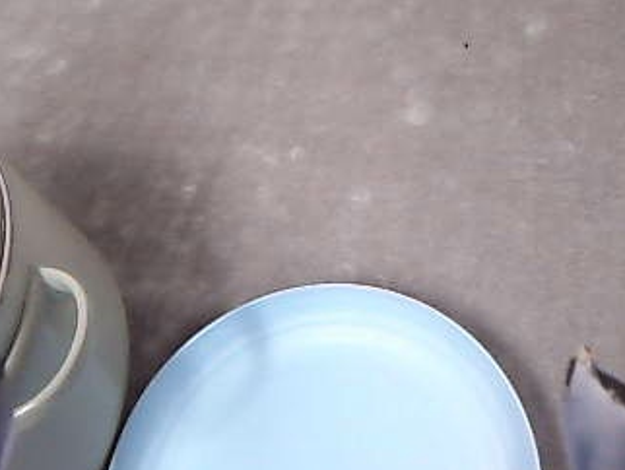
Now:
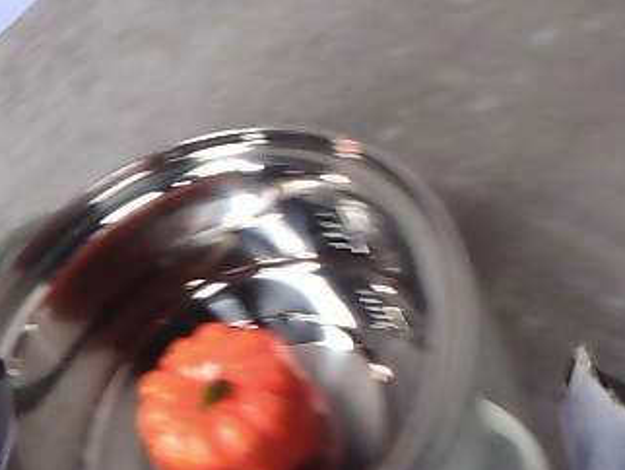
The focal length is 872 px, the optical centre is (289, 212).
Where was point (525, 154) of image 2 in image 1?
[99, 97]
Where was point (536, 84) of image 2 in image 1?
[98, 37]
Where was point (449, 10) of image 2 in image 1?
out of view
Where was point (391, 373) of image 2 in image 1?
hidden
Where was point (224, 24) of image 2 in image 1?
out of view
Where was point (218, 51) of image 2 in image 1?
out of view
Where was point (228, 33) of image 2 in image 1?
out of view
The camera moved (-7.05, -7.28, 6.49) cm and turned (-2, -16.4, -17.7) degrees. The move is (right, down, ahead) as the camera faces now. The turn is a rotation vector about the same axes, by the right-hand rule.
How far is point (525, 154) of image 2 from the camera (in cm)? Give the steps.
In image 1: (99, 97)
Lens distortion: small
With the camera's turn undone = (99, 97) rotated by (2, 16.4, 17.7) degrees = (396, 54)
Shift in x = 396 − 525 = -129 px
Pixels from centre = 396 − 289 = 107 px
Depth = (focal length × move right − pixels from centre × move ahead) / shift = (872 × (-7.05) − 107 × 6.49) / (-129) = (-6147.6 − 694.43) / (-129) = -6842.03 / (-129) = 53.0 cm
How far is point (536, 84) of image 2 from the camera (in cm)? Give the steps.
In image 1: (98, 37)
Lens distortion: small
With the camera's turn undone = (98, 37) rotated by (2, 16.4, 17.7) degrees = (413, -4)
Shift in x = 413 − 536 = -123 px
Pixels from centre = 413 − 289 = 124 px
Depth = (focal length × move right − pixels from centre × move ahead) / shift = (872 × (-7.05) − 124 × 6.49) / (-123) = (-6147.6 − 804.76) / (-123) = -6952.36 / (-123) = 56.5 cm
